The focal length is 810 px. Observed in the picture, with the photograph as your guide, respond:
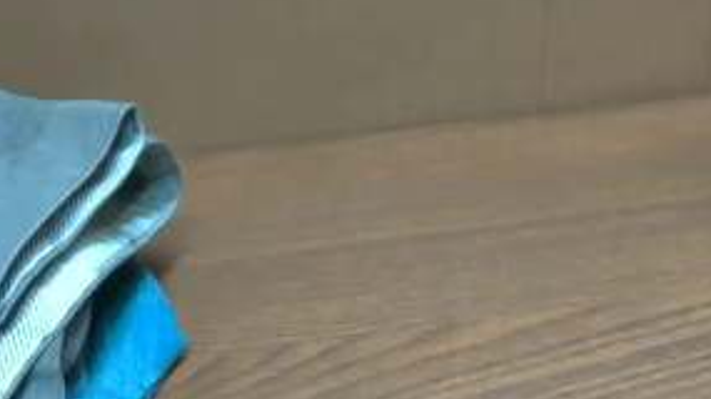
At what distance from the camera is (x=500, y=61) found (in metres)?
0.623

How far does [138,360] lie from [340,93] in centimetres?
30.1

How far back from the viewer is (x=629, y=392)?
0.355 meters

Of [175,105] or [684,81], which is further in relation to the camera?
[684,81]

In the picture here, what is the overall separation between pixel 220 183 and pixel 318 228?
0.099m

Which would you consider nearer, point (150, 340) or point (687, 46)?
point (150, 340)

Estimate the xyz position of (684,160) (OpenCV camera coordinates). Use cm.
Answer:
(22.6, -2.6, 55.5)

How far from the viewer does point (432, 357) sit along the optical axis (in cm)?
38.5

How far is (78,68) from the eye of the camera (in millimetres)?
574

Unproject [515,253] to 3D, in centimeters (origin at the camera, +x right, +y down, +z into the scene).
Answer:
(9.1, 3.1, 46.3)

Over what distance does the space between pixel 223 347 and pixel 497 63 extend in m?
0.333

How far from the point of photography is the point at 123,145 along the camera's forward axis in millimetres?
374

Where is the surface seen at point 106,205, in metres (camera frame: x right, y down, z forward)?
(-0.115, 0.003, 0.375)

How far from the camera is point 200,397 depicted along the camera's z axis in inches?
14.52

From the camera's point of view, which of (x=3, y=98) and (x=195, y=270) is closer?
(x=3, y=98)

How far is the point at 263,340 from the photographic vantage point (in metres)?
0.405

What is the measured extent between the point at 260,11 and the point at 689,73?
0.347 m

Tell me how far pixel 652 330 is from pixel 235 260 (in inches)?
9.16

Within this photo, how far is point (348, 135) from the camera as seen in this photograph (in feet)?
2.053

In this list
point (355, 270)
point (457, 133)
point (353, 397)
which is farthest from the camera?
point (457, 133)

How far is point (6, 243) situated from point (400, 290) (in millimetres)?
203

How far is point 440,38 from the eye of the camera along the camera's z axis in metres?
0.606

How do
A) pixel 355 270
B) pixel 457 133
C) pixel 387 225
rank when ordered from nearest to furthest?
pixel 355 270, pixel 387 225, pixel 457 133
